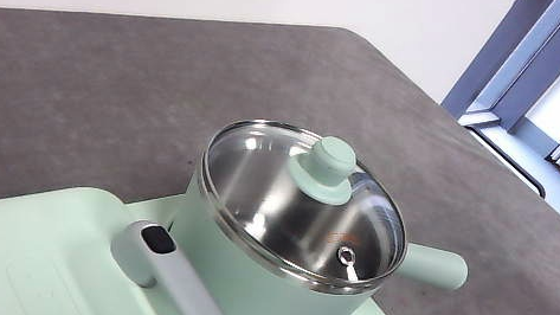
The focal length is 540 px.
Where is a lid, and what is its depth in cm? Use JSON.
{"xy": [293, 197], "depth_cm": 35.7}
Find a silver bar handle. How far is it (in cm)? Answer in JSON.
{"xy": [145, 250], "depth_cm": 31.6}
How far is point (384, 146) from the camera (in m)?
0.790
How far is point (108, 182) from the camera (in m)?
0.514
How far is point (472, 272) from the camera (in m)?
0.656
